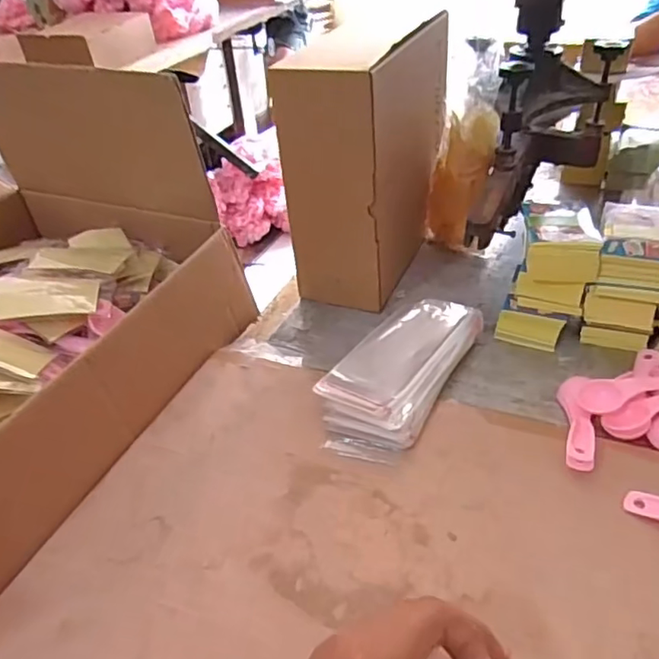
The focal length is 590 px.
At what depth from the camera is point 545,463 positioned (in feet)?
1.518

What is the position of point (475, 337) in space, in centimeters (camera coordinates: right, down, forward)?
(14.6, 0.8, 58.5)

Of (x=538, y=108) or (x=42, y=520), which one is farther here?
(x=538, y=108)

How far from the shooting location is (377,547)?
1.381 feet

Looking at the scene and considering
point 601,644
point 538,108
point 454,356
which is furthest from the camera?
point 538,108

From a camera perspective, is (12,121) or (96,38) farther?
(96,38)

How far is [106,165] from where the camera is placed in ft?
2.913

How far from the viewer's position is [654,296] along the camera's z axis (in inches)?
20.68

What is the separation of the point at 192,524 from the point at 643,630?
31.6 cm

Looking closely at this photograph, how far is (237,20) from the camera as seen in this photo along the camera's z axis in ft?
8.250

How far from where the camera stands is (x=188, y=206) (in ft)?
3.324

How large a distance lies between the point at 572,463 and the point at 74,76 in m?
0.781

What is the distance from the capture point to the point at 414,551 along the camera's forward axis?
0.416 metres

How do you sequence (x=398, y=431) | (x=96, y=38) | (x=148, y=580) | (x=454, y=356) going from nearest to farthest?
(x=148, y=580) → (x=398, y=431) → (x=454, y=356) → (x=96, y=38)

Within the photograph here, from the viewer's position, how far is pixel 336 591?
1.305 ft

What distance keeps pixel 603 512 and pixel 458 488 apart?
4.10 inches

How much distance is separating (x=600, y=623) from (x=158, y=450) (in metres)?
0.361

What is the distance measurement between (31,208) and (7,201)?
0.115 ft

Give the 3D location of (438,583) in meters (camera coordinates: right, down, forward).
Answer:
(0.074, 0.171, 0.394)

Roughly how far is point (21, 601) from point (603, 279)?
0.539 meters

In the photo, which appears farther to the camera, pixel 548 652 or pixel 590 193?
pixel 590 193

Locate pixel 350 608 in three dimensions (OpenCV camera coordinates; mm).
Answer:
(14, 185, 389)

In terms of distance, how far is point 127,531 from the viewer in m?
0.449
